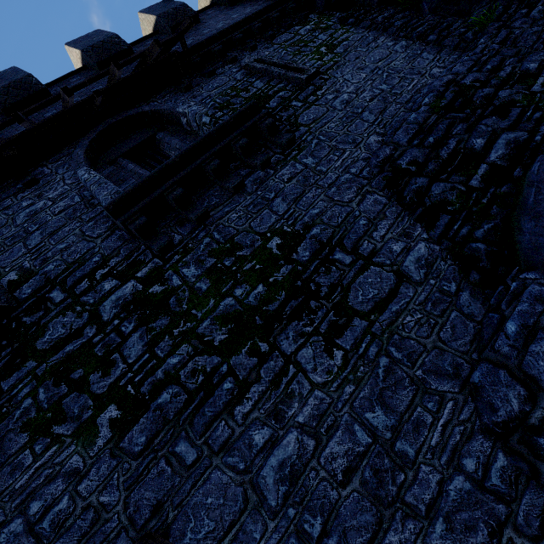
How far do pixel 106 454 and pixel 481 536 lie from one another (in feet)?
13.7

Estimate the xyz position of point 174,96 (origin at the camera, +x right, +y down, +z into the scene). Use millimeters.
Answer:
(-2916, -5258, 8148)

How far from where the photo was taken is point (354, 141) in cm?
612

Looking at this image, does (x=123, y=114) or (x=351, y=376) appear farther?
(x=123, y=114)

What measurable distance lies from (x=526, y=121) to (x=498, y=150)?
1062 mm

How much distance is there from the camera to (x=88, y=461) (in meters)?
3.35

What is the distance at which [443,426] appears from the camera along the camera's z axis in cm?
317

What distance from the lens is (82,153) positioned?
6887mm

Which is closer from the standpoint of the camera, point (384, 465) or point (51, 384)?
point (384, 465)

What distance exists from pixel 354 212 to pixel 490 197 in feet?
7.06

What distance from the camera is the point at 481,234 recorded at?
14.0ft

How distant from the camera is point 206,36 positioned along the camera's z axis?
30.8 ft

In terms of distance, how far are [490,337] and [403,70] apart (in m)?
7.65

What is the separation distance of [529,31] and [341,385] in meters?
10.2

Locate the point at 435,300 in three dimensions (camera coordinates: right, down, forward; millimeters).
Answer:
(2390, 416, 3973)

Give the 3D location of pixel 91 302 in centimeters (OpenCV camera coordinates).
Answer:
(-305, 51, 459)

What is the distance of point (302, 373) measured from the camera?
3.63 metres

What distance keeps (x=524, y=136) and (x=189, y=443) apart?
716 centimetres

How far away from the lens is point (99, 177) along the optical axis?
20.0 ft

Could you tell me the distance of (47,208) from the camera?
6.00m

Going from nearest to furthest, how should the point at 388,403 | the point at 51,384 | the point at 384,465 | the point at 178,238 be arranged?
the point at 384,465 < the point at 388,403 < the point at 51,384 < the point at 178,238

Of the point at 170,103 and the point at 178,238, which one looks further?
the point at 170,103

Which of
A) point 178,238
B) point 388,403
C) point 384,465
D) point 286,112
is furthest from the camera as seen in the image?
point 286,112
